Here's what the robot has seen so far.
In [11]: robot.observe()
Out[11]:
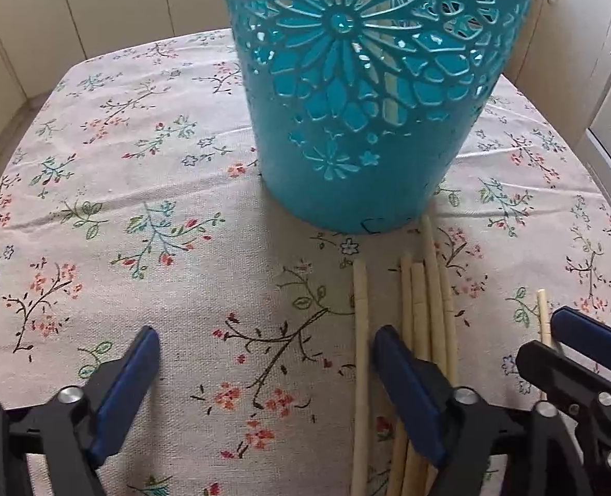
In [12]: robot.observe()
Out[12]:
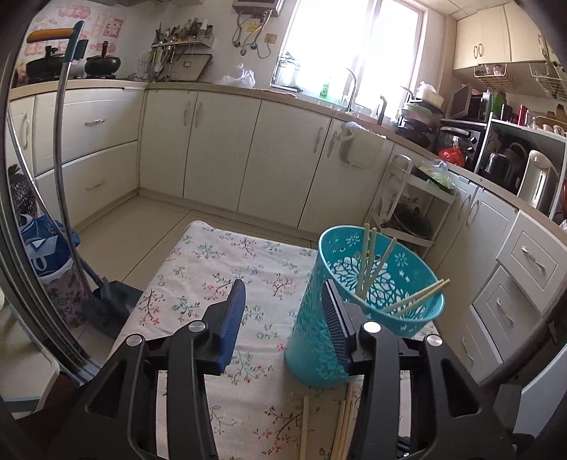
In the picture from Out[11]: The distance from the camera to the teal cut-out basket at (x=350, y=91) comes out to 86 mm.
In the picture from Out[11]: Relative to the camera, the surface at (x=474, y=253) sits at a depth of 153 mm.
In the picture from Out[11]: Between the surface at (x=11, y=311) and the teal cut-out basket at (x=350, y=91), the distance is 184 mm.
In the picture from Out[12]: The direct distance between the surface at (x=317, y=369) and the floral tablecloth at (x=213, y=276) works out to 211 mm.
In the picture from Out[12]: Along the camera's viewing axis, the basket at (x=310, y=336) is 179 mm out.
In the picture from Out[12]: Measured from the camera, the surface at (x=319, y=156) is 1099 mm away.
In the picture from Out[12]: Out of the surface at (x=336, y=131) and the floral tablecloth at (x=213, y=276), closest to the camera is the floral tablecloth at (x=213, y=276).
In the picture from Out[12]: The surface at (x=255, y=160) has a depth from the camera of 1140 mm.
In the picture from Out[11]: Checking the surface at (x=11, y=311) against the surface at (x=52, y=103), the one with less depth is the surface at (x=11, y=311).
